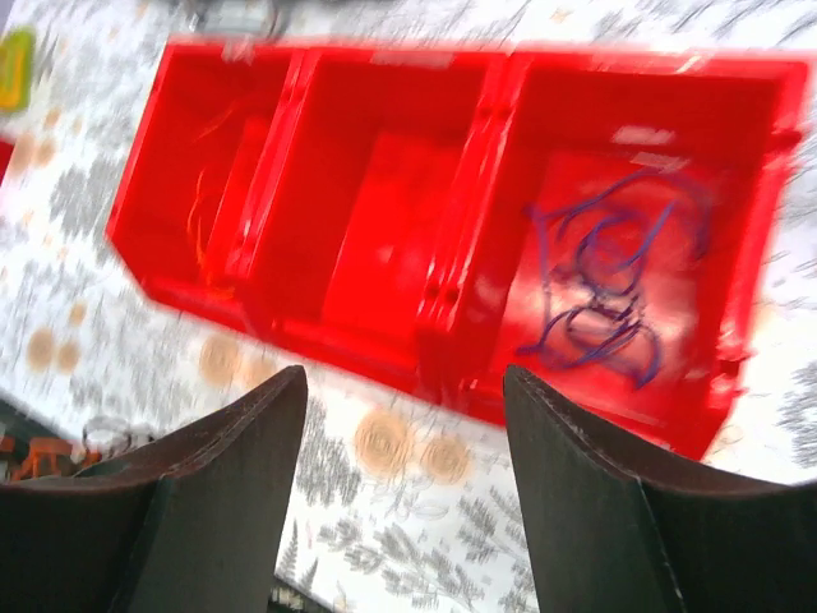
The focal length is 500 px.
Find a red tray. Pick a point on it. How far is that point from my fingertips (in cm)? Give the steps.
Where the fingertips would meet: pixel (404, 376), depth ~ 14.9 cm
Red tray: pixel (322, 201), depth ~ 31.4 cm
Forward = object depth - fingertip depth = 31.4 - 14.9 = 16.5 cm
Right of the fingertips ~ -5.3 cm
Down from the fingertips ~ -8.9 cm
Total distance = sqrt(forward**2 + right**2 + down**2) = sqrt(16.5**2 + (-5.3)**2 + (-8.9)**2) = 19.5 cm
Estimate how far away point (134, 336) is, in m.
0.41
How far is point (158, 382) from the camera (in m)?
0.40
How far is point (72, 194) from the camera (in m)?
0.48
